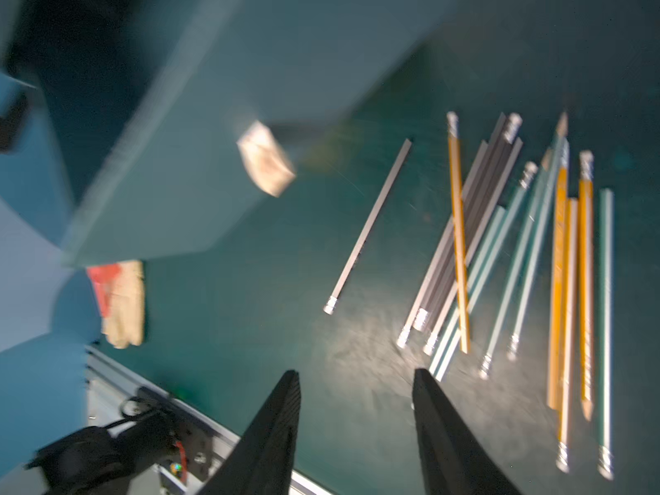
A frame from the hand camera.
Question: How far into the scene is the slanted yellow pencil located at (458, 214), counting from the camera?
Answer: about 9.3 inches

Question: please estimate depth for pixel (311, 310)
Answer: about 12.8 inches

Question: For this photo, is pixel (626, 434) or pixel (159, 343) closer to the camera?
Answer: pixel (626, 434)

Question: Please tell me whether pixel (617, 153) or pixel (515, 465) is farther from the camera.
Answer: pixel (515, 465)

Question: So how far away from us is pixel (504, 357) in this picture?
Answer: about 8.7 inches

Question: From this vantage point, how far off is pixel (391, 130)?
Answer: about 10.6 inches

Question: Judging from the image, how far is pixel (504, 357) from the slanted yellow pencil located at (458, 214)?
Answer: about 4.6 inches

